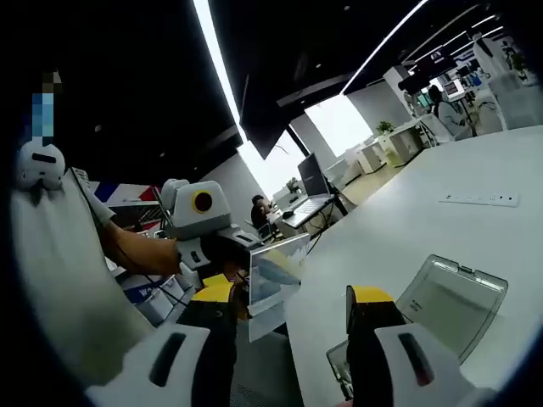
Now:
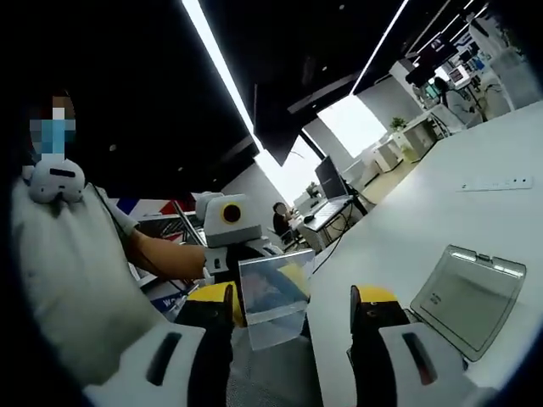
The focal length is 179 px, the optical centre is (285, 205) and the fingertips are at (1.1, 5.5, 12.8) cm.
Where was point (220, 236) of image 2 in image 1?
[191, 227]
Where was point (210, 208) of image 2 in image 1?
[180, 195]
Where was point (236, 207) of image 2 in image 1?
[208, 195]
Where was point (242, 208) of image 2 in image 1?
[213, 196]
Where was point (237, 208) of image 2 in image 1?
[209, 196]
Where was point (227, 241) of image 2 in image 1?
[199, 231]
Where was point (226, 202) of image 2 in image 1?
[198, 189]
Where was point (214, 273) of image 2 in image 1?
[195, 268]
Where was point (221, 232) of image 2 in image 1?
[193, 222]
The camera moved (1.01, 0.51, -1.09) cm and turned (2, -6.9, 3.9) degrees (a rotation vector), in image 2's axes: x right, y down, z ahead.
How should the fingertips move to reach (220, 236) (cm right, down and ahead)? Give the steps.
Match in image 1: (191, 227)
Lens distortion: small
With the camera's turn undone = (191, 227) rotated by (-2, 6.9, -3.9) degrees = (218, 237)
Parallax in x = 218 - 220 = -2 px, too small to triangulate
Depth by eye ≈ 21.3 cm
Right of the camera ≈ -8.2 cm
Down from the camera ≈ 3.9 cm
Offset = (right, down, depth) - fingertips = (-8.2, 3.9, 21.3) - (1.1, 5.5, 12.8) = (-9.3, -1.6, 8.5) cm
Between the fingers? no
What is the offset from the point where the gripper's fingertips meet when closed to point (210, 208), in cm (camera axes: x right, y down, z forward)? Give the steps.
Match in image 1: (180, 195)
Lens distortion: too large to triangulate
Depth by eye ≈ 20.8 cm
Right of the camera ≈ -9.2 cm
Down from the camera ≈ 0.3 cm
Offset = (right, down, depth) - fingertips = (-9.2, 0.3, 20.8) - (1.1, 5.5, 12.8) = (-10.3, -5.2, 8.0) cm
Between the fingers? no
